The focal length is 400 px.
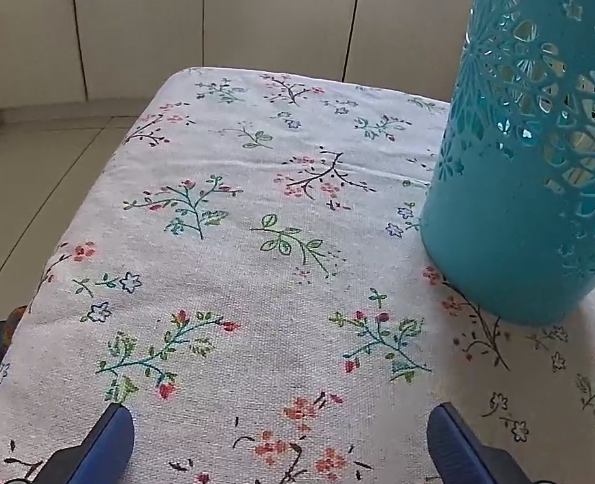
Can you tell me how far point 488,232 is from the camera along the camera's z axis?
0.151 meters

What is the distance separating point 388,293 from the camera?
0.551 ft

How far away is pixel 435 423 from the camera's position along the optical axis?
0.342ft

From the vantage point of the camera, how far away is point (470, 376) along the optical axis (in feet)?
0.468

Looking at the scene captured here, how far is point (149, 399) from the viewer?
119 millimetres

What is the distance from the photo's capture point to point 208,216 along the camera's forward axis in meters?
0.187

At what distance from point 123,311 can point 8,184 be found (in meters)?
1.010

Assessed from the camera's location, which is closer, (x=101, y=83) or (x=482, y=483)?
(x=482, y=483)

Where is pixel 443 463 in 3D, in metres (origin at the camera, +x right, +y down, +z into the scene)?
(0.042, 0.060, 0.094)

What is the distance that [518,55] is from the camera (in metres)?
0.110

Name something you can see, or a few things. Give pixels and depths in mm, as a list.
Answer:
- floral tablecloth [249, 279]: 162 mm
- teal perforated basket [581, 148]: 104 mm

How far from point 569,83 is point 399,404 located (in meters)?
0.123

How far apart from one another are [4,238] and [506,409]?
95.0 cm

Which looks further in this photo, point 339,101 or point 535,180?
point 339,101

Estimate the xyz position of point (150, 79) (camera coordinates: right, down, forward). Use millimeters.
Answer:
(-401, -468, 1013)

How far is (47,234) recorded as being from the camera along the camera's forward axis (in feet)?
2.457

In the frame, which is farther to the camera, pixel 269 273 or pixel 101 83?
pixel 101 83

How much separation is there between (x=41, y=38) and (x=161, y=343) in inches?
47.01
